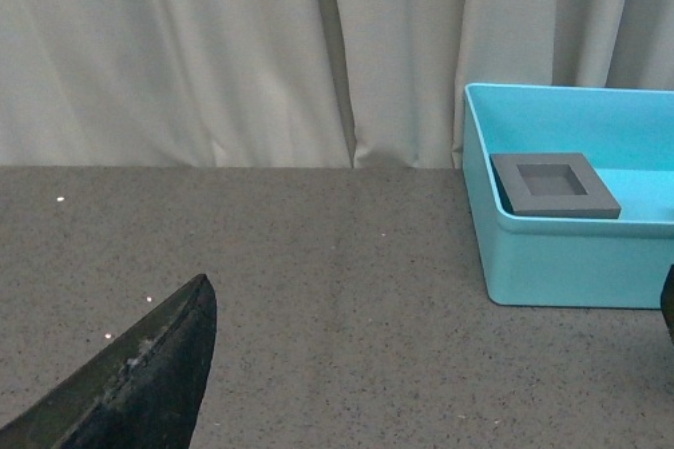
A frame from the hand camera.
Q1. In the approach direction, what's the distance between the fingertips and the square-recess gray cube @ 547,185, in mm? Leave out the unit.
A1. 332

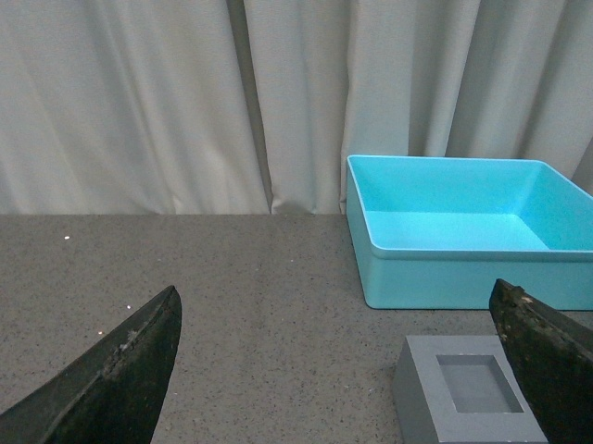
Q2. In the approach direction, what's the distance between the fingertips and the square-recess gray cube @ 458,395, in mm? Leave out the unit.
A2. 105

